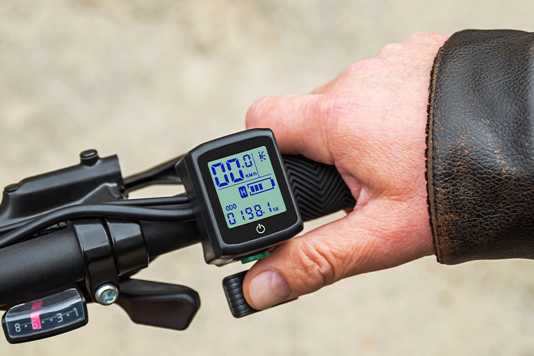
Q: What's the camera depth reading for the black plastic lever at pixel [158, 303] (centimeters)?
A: approximately 41 centimetres
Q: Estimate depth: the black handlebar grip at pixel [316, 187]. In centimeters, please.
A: approximately 44 centimetres
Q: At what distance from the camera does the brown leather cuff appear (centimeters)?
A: approximately 40 centimetres
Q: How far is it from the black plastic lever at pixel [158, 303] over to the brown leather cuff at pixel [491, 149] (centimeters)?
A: approximately 18 centimetres
